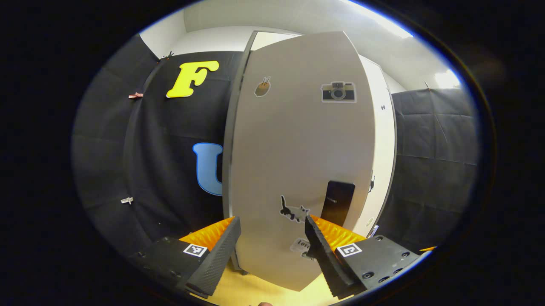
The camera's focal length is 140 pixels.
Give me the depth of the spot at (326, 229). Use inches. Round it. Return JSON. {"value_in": 4}
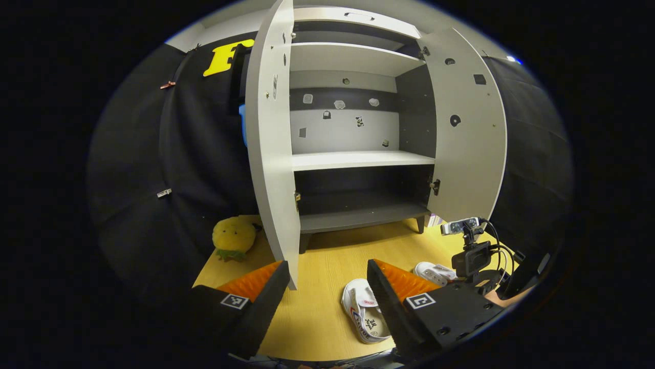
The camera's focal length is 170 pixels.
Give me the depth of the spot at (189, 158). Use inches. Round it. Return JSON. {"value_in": 24}
